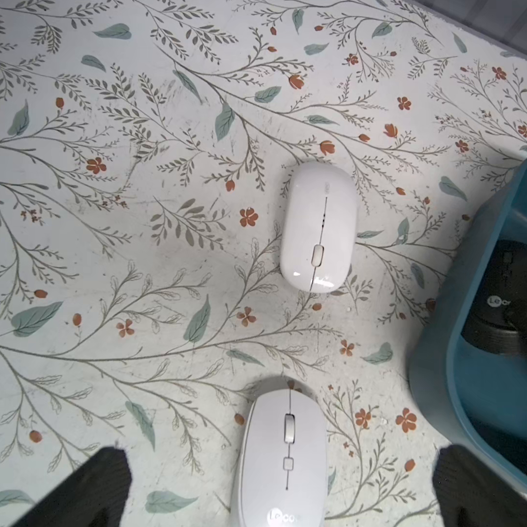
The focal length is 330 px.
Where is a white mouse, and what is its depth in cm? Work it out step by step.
Position in the image: (279, 487)
Edge pixels: (236, 475), (327, 484)
Size in pixels = sqrt((327 - 236)^2 + (484 - 475)^2) = 91 px
Physical size: about 5.9 cm
Depth = focal length * physical size / size in pixels = 330 * 5.9 / 91 = 21.4 cm
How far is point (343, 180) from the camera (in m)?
0.271
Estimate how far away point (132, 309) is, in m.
0.240
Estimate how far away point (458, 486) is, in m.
0.084
